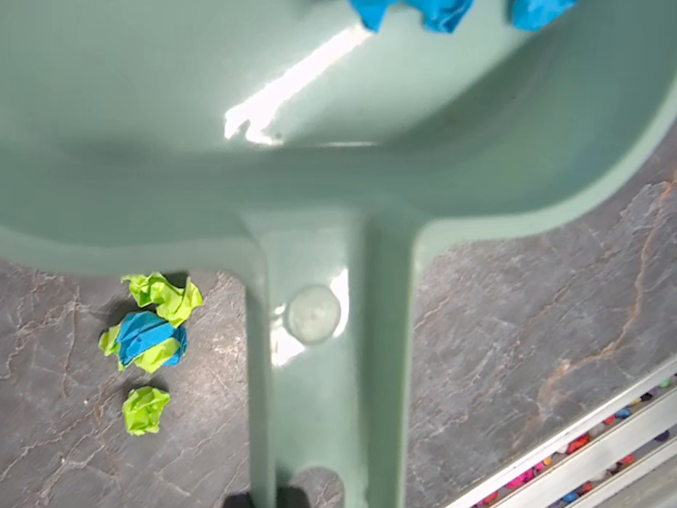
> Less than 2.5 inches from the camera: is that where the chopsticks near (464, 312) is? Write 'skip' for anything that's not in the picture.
skip
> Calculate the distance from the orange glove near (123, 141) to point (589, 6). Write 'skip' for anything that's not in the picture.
skip
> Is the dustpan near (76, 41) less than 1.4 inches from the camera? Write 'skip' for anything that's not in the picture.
no
